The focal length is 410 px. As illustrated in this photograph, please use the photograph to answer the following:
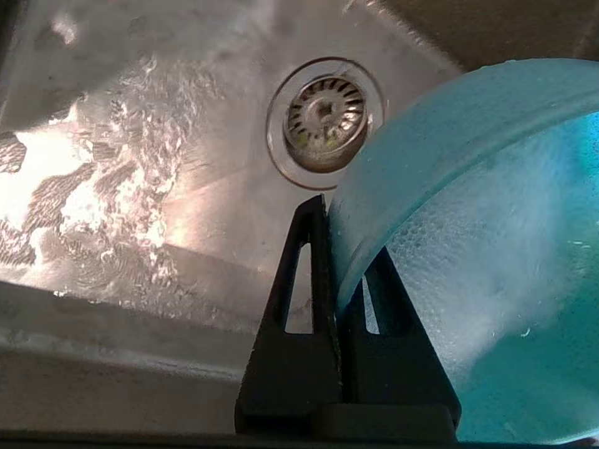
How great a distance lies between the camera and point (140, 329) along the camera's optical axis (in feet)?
1.132

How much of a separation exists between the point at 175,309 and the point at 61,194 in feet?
0.437

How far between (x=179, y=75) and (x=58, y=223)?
0.470 ft

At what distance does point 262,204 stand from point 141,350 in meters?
0.166

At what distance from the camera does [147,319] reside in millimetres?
346

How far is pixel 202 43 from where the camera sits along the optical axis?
0.294m

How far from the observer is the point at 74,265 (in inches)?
12.23

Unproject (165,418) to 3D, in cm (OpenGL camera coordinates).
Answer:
(-10.4, -15.0, -30.6)

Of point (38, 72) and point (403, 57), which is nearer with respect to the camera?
point (38, 72)

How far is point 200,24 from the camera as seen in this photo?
28.8 centimetres

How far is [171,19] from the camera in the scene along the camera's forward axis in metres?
0.280

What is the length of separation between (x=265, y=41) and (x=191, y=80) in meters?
0.064

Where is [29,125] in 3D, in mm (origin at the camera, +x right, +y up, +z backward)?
(-185, 68, -270)

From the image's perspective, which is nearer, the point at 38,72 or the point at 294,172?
the point at 38,72

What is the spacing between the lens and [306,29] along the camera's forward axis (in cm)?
31.7

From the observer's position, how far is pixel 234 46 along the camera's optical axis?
30.3 centimetres

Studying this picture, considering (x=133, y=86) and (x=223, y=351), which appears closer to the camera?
(x=133, y=86)

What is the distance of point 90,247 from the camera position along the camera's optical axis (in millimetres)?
312

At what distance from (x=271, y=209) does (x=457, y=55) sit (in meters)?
0.219

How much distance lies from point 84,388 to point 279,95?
274 mm

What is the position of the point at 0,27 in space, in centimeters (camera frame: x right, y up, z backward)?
(-18.2, 12.0, -24.1)
